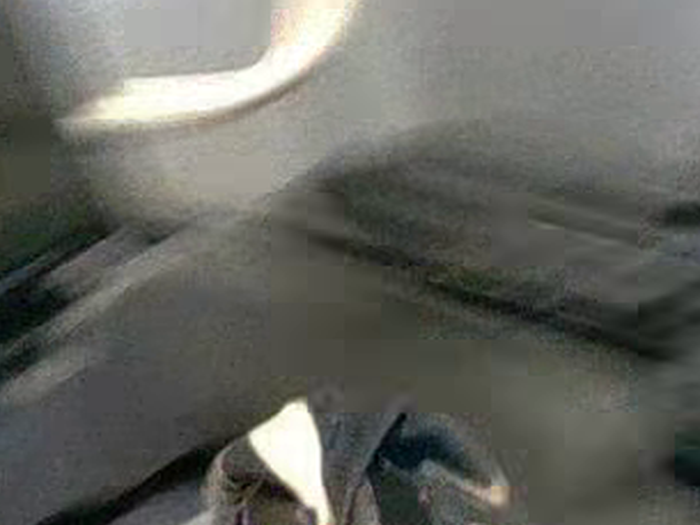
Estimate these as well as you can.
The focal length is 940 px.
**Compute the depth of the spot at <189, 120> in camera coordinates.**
About 42.1 cm.

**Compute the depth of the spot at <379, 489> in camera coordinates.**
About 9.5 cm.

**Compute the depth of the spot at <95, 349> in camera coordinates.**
About 35.8 cm.

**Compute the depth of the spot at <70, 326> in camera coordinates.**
About 36.0 cm.

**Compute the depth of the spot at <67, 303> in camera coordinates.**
About 36.6 cm.

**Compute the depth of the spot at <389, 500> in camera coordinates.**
About 9.3 cm.

